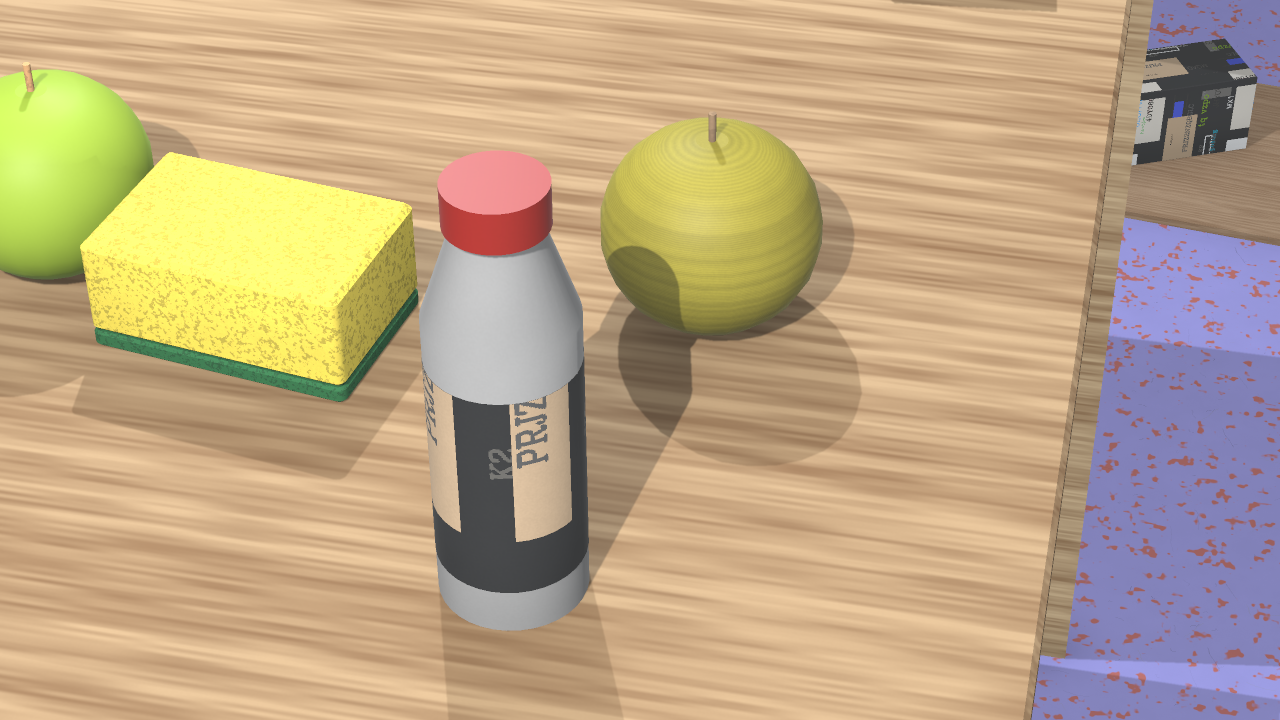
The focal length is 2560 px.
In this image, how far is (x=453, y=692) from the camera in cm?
72.4

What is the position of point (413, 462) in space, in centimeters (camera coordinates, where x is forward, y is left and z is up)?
(80.3, 7.1, -3.2)

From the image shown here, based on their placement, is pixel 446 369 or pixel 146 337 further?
pixel 146 337

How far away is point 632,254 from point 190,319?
0.144 meters

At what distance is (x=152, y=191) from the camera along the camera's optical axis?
84.9 centimetres

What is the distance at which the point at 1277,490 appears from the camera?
6.318 feet

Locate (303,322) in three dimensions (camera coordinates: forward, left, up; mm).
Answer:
(809, 106, 12)

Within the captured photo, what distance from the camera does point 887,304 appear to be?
2.840 ft

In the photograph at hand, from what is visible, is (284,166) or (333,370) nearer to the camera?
(333,370)

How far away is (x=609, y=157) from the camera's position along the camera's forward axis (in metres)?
0.937

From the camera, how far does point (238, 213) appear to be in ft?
2.752

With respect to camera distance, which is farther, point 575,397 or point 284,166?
point 284,166

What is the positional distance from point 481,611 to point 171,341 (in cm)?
16.4

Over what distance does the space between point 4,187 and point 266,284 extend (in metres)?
0.099

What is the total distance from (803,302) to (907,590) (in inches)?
5.65

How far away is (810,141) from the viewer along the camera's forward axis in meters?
0.945

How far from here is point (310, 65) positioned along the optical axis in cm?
98.9
